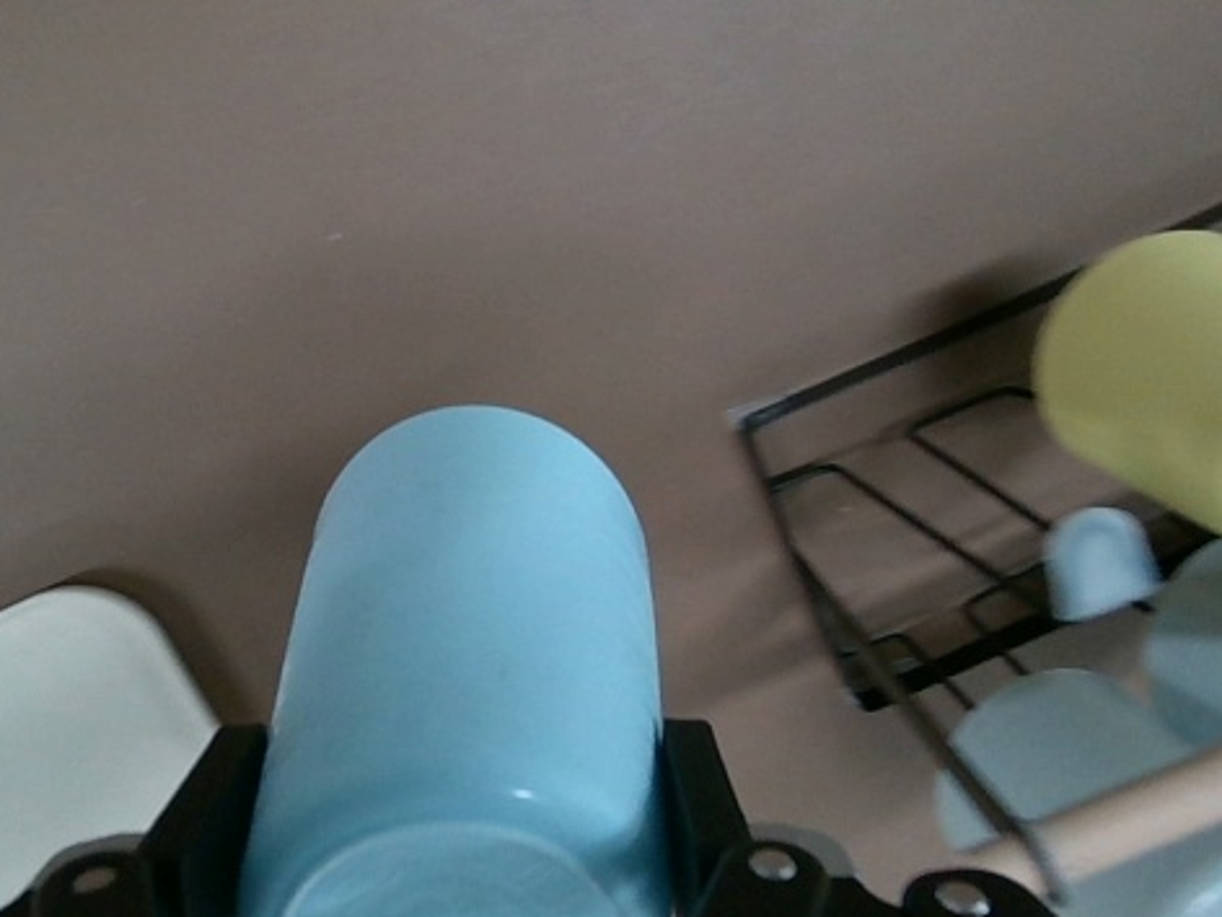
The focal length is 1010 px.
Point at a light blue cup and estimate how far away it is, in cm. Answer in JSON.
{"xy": [459, 830], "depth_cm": 11.2}
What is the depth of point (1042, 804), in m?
0.275
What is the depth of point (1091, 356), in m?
0.286
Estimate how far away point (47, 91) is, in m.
0.332
